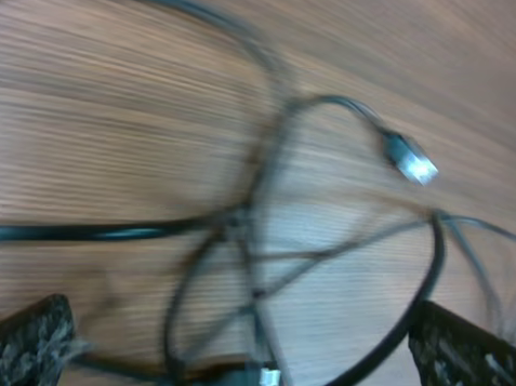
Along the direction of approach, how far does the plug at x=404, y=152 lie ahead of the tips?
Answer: 11.6 cm
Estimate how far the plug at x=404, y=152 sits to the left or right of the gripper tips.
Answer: right by 9.0 cm
